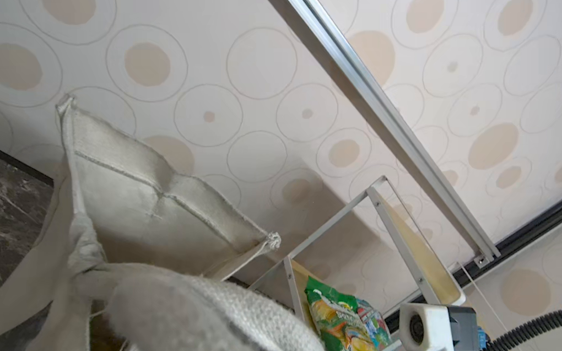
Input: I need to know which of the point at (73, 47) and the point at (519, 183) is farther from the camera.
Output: The point at (519, 183).
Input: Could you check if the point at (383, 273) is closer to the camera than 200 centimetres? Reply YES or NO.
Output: YES.
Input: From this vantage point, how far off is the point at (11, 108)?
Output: 49.6 centimetres.
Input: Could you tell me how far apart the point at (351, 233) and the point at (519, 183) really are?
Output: 39.3 centimetres.
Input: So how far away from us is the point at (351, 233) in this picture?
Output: 80.6 centimetres.
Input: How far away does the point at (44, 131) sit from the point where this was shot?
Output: 52.5 centimetres.
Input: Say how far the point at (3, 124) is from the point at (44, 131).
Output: 4.8 centimetres.
